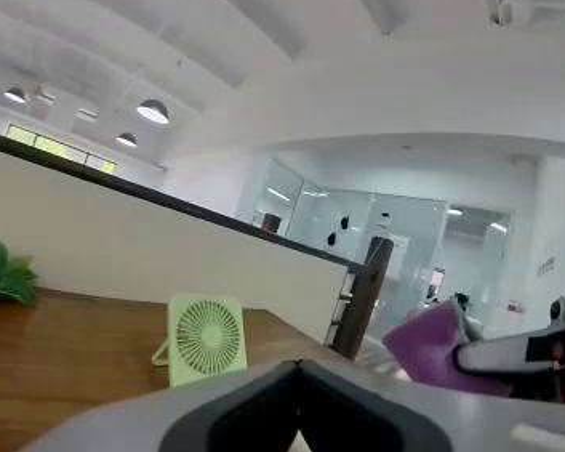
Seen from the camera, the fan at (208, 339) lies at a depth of 33.6 cm.
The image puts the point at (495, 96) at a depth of 134.4 cm.
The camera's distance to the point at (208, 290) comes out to 69.6 cm.
